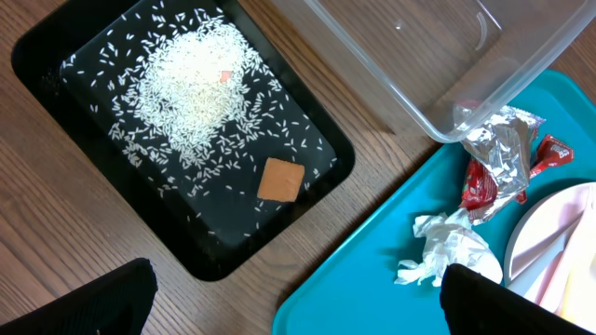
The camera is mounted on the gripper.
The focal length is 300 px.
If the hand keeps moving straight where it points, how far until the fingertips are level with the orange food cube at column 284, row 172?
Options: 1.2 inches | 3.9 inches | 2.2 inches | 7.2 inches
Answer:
7.2 inches
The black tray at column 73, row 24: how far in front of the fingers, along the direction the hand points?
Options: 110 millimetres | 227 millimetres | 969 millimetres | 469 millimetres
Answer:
227 millimetres
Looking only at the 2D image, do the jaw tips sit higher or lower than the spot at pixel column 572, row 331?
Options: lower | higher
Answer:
higher
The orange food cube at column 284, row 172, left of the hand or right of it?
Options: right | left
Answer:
left
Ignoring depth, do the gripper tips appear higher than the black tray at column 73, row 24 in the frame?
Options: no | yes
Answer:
no
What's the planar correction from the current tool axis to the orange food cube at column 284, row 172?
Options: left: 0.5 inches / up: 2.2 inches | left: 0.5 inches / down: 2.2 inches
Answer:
left: 0.5 inches / down: 2.2 inches
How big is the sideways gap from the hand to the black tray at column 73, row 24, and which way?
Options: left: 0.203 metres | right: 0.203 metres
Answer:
left: 0.203 metres
